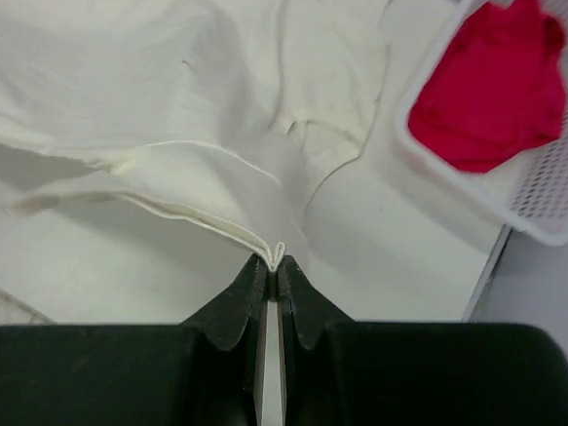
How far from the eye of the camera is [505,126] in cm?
55.3

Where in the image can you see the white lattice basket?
[451, 183]

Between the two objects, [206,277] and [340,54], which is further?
[340,54]

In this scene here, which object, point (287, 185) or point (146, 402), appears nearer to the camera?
point (146, 402)

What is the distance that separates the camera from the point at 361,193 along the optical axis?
54.8 cm

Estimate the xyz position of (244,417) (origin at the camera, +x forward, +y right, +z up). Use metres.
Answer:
(0.063, -0.007, -0.033)

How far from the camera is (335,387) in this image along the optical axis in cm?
3.1

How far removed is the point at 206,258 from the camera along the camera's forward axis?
1.556 ft

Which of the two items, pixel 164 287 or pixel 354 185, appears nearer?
pixel 164 287

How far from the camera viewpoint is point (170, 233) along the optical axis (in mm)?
469

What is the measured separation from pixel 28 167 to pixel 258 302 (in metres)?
0.469

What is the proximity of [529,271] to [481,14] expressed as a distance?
1.253 ft

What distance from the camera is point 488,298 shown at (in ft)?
1.912

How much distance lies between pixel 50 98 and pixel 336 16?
409 mm

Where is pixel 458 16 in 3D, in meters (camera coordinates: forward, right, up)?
(0.517, 0.236, 0.266)

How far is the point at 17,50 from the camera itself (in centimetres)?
43.6

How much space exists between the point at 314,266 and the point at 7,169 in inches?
15.70

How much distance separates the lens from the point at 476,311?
1.840 ft
